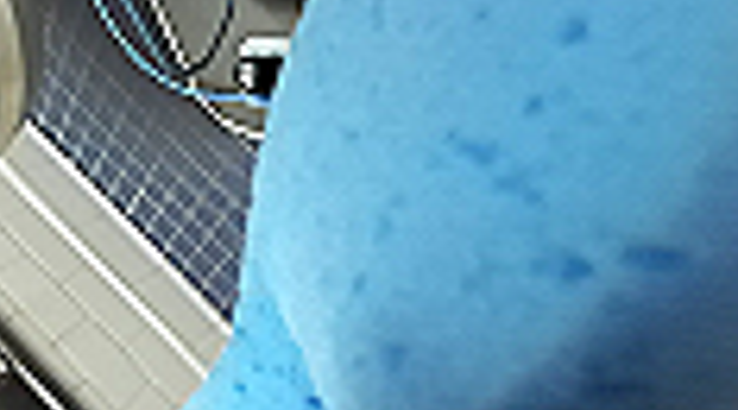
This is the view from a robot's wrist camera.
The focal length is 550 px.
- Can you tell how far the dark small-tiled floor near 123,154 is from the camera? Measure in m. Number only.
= 1.016
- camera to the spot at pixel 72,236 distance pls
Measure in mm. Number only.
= 1040
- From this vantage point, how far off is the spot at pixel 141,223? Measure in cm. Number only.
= 108.1
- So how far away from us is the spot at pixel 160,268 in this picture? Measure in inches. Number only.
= 42.7
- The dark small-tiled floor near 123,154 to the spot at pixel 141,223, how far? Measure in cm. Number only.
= 15.1
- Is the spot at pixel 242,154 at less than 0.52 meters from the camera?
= No
